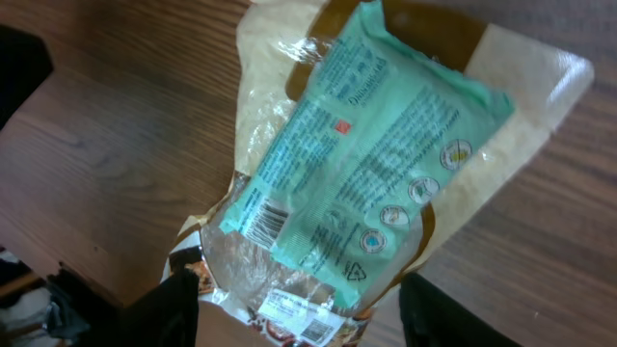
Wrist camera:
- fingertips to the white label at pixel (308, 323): right: 2 mm / down: 94 mm / forward: 64 mm
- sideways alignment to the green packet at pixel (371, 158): right: 28 mm
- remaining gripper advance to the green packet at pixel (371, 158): 50 mm
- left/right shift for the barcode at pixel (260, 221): left: 21 mm
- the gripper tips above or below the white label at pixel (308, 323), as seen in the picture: above
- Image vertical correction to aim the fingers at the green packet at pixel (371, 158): up
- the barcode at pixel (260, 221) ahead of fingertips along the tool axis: 50 mm
